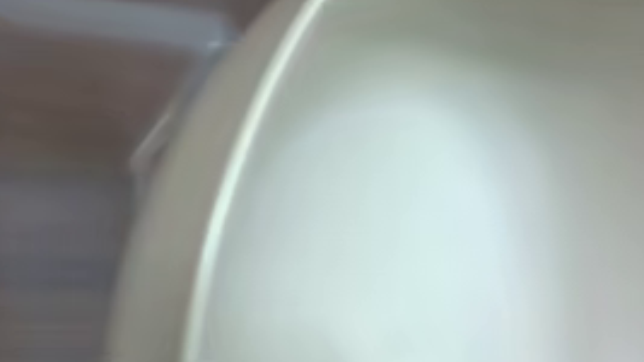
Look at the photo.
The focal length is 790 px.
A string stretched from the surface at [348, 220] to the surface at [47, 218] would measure 148 millimeters.
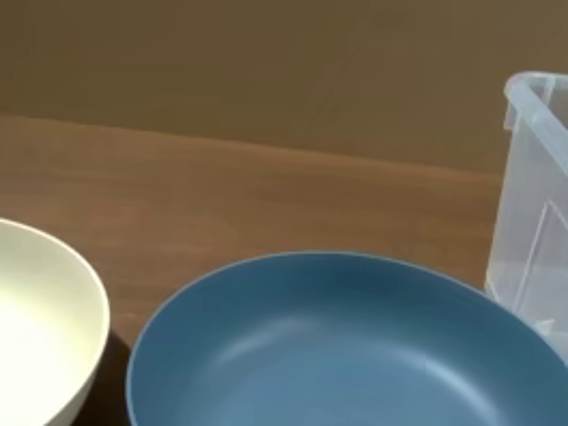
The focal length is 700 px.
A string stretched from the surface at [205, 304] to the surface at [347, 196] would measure 234 millimeters.
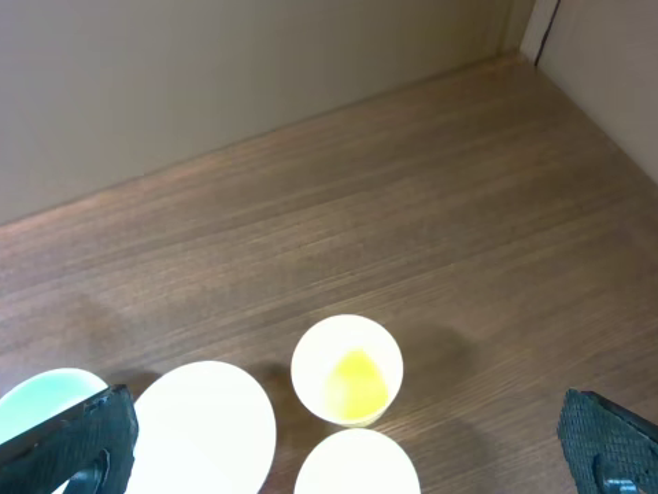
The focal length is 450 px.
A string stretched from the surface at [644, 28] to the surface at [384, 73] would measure 279 millimeters.
